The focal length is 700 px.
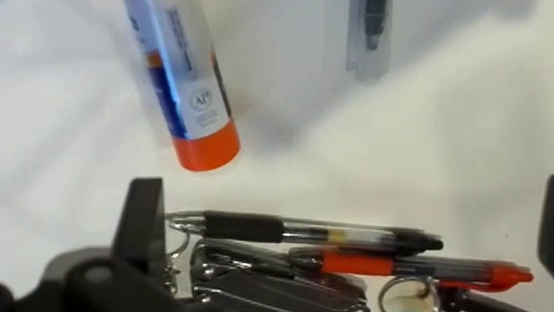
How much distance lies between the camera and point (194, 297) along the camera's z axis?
0.332m

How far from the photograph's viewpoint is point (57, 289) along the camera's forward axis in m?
0.120

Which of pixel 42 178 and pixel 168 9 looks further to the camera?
pixel 42 178

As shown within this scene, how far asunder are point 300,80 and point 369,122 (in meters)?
0.041

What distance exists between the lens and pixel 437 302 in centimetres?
38.2

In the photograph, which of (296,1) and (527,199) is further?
(527,199)

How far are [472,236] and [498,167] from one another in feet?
0.139

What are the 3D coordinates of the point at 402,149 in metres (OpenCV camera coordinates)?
(0.058, -0.003, 0.334)

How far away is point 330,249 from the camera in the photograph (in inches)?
13.64

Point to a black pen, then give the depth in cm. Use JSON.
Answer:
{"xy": [312, 234], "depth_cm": 33.8}

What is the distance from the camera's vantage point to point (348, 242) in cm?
34.6

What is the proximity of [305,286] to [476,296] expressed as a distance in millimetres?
109

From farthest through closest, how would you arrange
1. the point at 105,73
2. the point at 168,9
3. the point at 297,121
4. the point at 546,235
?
the point at 297,121 → the point at 105,73 → the point at 168,9 → the point at 546,235

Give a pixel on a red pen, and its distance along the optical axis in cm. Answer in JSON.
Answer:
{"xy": [417, 266], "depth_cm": 36.7}

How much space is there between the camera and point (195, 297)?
1.090ft

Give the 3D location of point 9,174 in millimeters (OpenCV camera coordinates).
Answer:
(-114, 8, 291)

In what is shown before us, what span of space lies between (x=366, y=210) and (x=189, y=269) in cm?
9.0

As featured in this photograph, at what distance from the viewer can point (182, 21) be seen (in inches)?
9.69

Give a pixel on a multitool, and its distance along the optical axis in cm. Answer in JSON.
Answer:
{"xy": [277, 292], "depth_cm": 34.1}

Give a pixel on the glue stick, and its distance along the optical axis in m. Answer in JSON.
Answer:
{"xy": [178, 52], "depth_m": 0.251}

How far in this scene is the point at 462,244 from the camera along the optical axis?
0.376 meters
